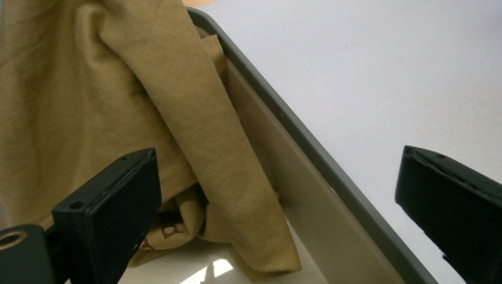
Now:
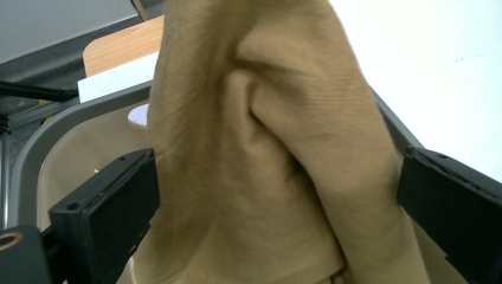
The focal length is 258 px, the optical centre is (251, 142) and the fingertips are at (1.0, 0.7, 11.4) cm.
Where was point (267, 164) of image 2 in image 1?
[111, 77]
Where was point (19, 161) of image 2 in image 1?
out of view
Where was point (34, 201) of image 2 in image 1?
out of view
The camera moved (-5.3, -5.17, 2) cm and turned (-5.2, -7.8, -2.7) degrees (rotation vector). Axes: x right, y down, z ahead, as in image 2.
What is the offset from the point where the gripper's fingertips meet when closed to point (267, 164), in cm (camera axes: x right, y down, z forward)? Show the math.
Same point in image 1: (111, 77)
Lens distortion: small
Corrected for the turn = (111, 77) rotated by (5.2, 7.8, 2.7) degrees = (154, 51)
Disparity in x = 154 - 267 = -113 px
Pixels from centre = 154 - 251 = -97 px
Depth = (focal length × move right - pixels from centre × move ahead) / disparity = (258 × (-5.3) - (-97) × 2) / (-113) = (-1367.4 - (-194)) / (-113) = -1173.4 / (-113) = 10.4 cm
Right of the camera = (x - centre x) × depth / focal length = (267 - 251) × 10.4 / 258 = 0.6 cm
Down from the camera = (y - centre y) × depth / focal length = (164 - 142) × 10.4 / 258 = 0.9 cm
Offset = (right, down, depth) - fingertips = (0.6, 0.9, 10.4) - (1.0, 0.7, 11.4) = (-0.4, 0.2, -1.0) cm
Between the fingers? yes
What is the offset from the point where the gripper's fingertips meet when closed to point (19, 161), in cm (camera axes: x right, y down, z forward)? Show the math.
Same point in image 1: out of view, so can't triangulate
Depth ≈ 13.5 cm
Right of the camera ≈ -12.3 cm
Down from the camera ≈ 1.0 cm
Offset = (right, down, depth) - fingertips = (-12.3, 1.0, 13.5) - (1.0, 0.7, 11.4) = (-13.3, 0.3, 2.1) cm
Between the fingers? no
